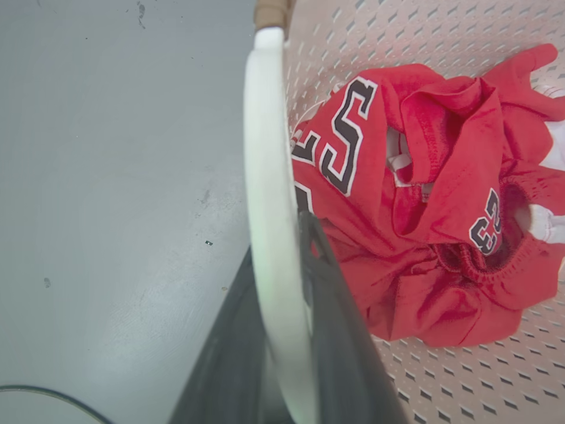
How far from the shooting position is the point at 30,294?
0.235 m

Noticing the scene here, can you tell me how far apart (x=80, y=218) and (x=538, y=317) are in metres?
0.372

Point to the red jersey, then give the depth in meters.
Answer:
(422,206), 0.179 meters

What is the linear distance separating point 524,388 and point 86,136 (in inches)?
13.87

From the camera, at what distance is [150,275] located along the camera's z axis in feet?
0.779

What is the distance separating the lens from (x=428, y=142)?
17.4 centimetres

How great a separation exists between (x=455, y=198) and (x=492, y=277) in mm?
60

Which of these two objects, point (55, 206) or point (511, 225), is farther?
point (55, 206)

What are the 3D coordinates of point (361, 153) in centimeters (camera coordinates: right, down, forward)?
(4.6, -3.4, 16.5)

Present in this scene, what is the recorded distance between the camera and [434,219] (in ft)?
0.575

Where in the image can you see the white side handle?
[272,148]

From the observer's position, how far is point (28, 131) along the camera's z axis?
0.787 feet

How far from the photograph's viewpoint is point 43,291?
0.771 feet

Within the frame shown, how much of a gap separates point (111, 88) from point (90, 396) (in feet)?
0.820

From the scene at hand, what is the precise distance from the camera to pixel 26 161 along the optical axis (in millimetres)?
239

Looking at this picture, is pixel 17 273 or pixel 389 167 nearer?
pixel 389 167

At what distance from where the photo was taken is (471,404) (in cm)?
15.1

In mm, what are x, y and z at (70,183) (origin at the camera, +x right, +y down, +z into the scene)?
(-172, -23, 239)
